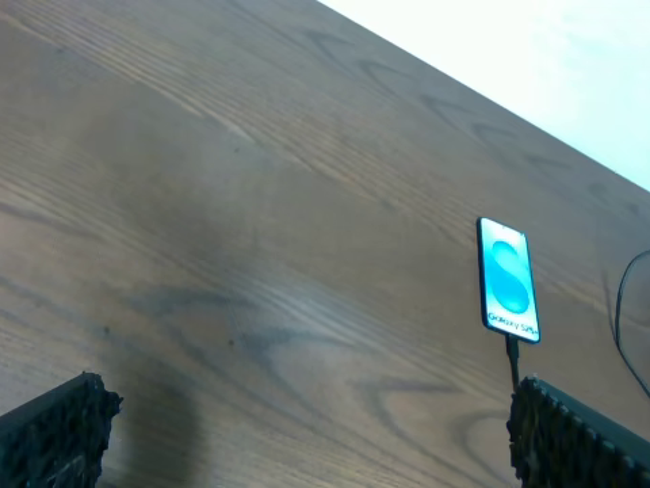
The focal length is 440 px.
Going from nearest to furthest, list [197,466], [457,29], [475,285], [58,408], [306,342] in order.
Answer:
[58,408], [197,466], [306,342], [475,285], [457,29]

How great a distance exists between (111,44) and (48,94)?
10.3cm

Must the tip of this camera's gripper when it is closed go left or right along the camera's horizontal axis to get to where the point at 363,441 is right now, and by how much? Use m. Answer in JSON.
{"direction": "right", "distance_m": 0.035}

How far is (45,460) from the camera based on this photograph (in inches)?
2.93

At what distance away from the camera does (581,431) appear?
0.072 metres

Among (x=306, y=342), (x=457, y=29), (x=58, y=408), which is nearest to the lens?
(x=58, y=408)

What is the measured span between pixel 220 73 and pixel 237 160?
12.8 cm

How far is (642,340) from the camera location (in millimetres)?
591

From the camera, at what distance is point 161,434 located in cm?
30.8

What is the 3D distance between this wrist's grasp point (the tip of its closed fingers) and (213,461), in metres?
0.262

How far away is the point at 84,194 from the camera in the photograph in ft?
1.215

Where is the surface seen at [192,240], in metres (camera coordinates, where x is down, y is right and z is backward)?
(-0.003, -0.118, -0.392)

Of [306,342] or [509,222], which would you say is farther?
[509,222]

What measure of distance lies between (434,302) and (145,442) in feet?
1.005

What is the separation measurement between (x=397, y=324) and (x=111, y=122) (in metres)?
0.341

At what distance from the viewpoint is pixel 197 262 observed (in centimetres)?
38.4

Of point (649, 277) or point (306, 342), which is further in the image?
point (649, 277)

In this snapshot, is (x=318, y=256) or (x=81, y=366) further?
(x=318, y=256)

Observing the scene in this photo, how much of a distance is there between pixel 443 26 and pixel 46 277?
63.6cm

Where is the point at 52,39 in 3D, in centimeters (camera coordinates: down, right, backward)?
(-20.7, -27.7, -43.6)

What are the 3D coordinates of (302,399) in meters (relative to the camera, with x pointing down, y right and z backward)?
(0.128, -0.019, -0.363)

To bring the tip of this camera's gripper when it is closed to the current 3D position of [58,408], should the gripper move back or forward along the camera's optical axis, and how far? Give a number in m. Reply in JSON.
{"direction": "back", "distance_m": 0.019}

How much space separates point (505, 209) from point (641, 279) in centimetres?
25.2

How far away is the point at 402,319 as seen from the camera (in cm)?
44.5

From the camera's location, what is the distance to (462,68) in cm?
71.9

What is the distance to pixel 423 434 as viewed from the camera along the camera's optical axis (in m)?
0.392

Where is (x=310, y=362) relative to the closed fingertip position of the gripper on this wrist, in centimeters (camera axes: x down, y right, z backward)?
(6.9, -1.0, -28.6)
